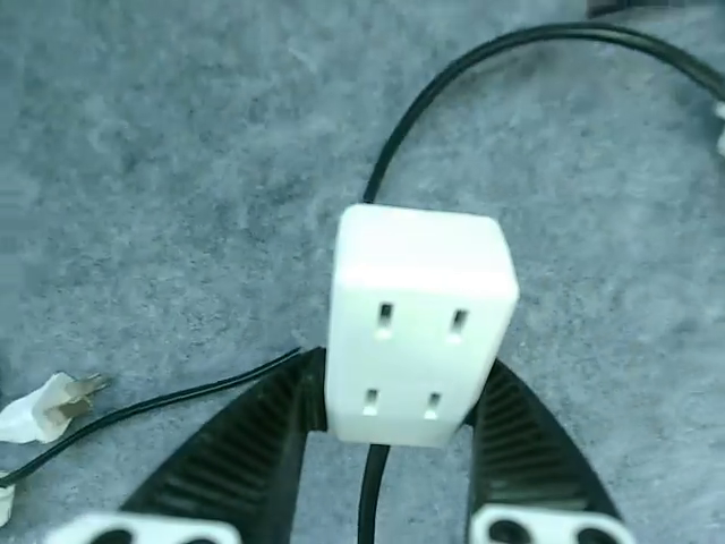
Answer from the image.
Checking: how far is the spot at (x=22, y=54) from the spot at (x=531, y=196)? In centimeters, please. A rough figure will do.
Roughly 15 centimeters
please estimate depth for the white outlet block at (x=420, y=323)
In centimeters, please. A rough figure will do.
Roughly 9 centimeters
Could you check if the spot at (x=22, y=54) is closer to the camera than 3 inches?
No
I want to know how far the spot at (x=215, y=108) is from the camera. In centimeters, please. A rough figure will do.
Roughly 15 centimeters
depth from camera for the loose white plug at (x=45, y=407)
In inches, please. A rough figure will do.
Roughly 7 inches
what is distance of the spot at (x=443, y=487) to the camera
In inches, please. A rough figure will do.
Roughly 8 inches
